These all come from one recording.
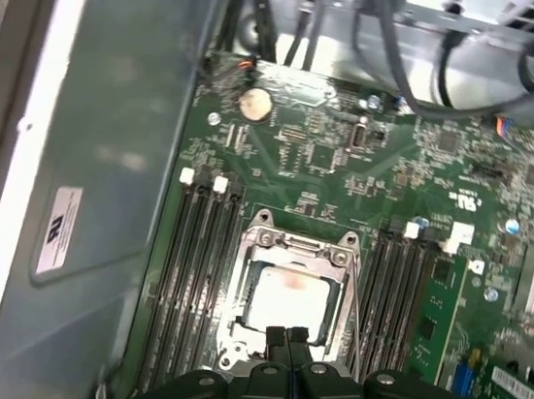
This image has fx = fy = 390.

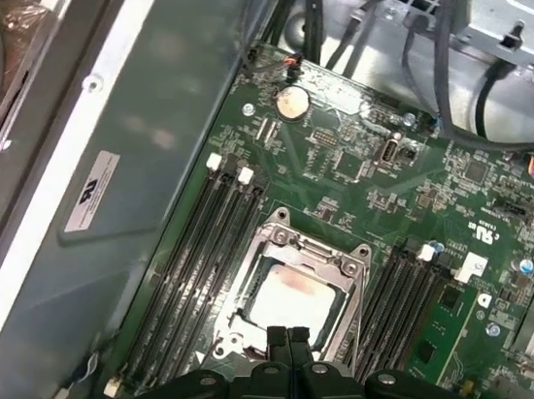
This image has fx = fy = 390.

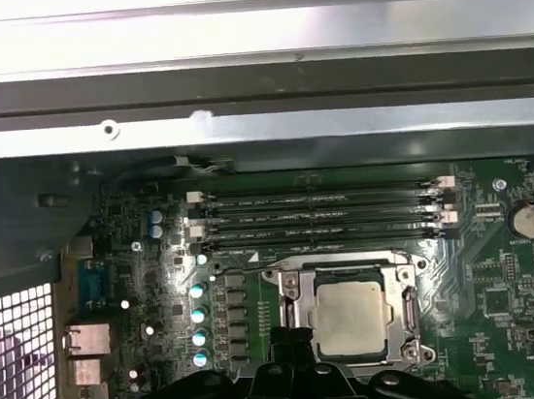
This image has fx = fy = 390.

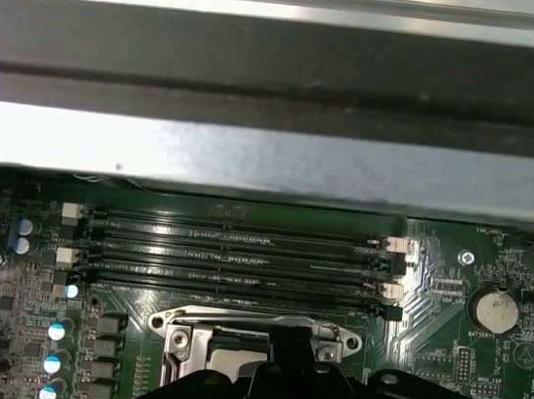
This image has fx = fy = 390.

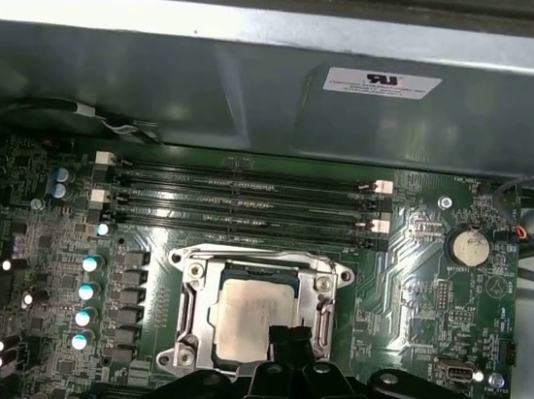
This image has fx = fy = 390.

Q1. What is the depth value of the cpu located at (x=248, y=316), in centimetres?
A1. about 20.4 cm

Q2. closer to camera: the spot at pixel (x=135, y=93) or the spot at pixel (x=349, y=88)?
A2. the spot at pixel (x=349, y=88)

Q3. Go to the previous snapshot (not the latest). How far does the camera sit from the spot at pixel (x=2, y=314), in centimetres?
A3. about 18.5 cm

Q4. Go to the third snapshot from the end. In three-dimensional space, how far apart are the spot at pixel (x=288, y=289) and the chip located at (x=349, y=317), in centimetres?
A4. about 4.0 cm

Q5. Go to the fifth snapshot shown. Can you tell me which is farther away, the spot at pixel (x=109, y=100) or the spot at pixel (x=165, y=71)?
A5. the spot at pixel (x=109, y=100)

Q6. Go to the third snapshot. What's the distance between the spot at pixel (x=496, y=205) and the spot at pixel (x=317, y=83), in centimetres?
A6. about 19.9 cm

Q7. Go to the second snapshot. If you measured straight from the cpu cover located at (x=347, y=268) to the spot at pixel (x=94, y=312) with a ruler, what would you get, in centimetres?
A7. about 14.3 cm

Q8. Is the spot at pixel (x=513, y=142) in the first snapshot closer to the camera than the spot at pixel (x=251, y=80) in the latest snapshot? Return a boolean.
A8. false

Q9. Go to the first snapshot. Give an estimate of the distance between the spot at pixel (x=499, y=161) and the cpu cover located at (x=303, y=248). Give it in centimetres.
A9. about 13.5 cm

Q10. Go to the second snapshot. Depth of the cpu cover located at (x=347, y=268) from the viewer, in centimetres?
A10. about 23.2 cm

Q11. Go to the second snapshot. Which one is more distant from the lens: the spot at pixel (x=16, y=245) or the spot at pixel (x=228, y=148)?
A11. the spot at pixel (x=228, y=148)

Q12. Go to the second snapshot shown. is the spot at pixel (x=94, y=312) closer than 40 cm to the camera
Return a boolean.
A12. true

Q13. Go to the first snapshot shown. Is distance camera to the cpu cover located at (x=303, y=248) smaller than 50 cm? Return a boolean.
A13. true

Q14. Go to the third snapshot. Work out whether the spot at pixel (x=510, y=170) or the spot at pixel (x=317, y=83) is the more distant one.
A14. the spot at pixel (x=510, y=170)

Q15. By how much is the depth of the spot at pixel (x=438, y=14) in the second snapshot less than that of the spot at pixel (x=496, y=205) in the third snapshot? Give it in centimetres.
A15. 6.1 cm

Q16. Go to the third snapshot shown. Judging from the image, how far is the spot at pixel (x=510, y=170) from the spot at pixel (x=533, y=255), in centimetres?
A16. about 5.4 cm

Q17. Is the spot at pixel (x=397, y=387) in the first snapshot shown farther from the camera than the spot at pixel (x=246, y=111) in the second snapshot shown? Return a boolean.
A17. false

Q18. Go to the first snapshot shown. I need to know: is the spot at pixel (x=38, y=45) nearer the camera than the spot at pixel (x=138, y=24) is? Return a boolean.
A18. true

